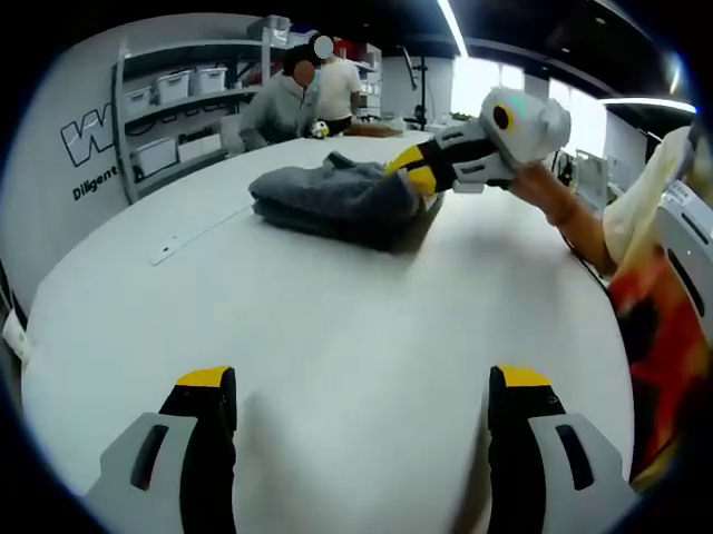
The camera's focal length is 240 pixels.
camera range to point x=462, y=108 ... 163 in
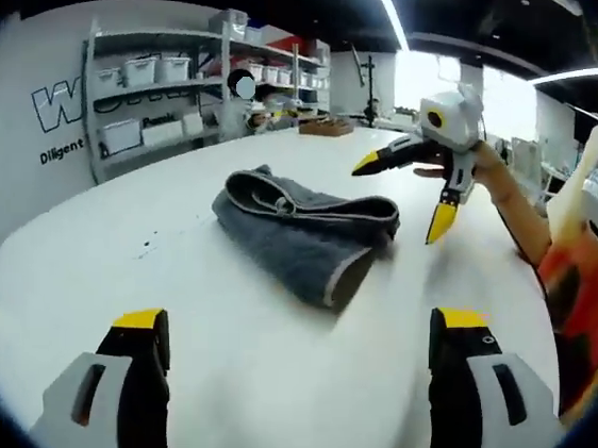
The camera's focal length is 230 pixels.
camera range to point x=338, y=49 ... 176 in
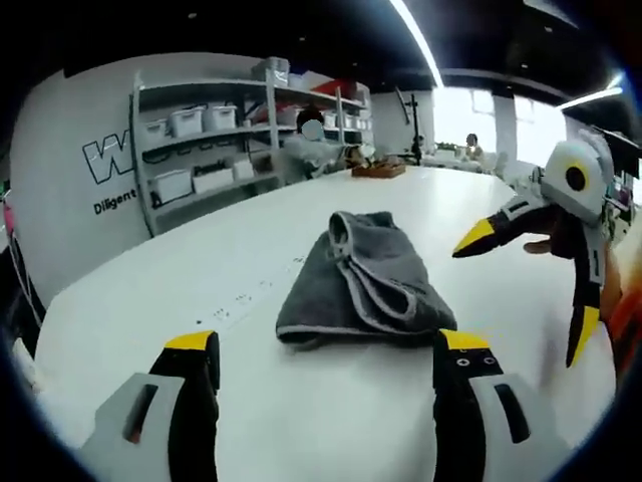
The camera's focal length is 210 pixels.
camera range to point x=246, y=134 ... 97 in
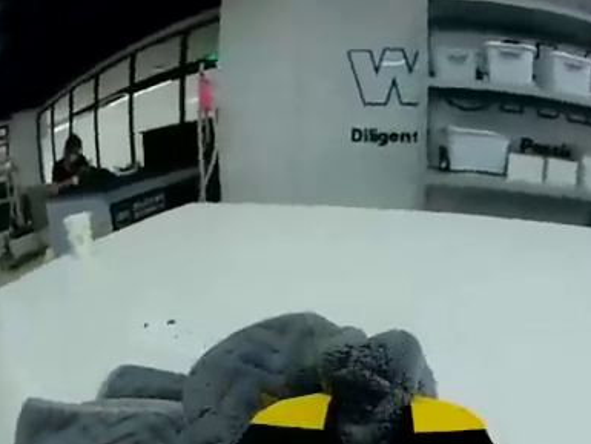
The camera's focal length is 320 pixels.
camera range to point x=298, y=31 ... 91 in
